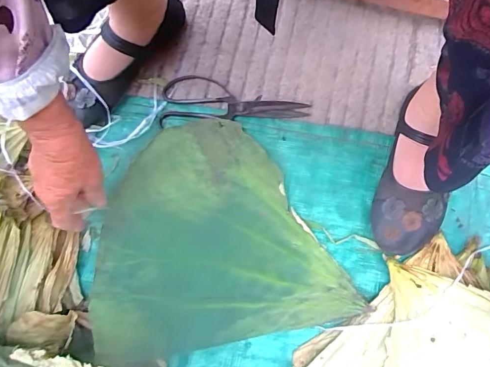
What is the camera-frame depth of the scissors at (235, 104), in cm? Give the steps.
Edges: (161, 115), (311, 106)
Actual size across the view: about 21.2 cm
Apparent size = sqrt((311 - 161)^2 + (115 - 106)^2) = 150 px
Focal length: about 380 px
Depth = focal length * actual size / apparent size = 380 * 21.2 / 150 = 53.7 cm
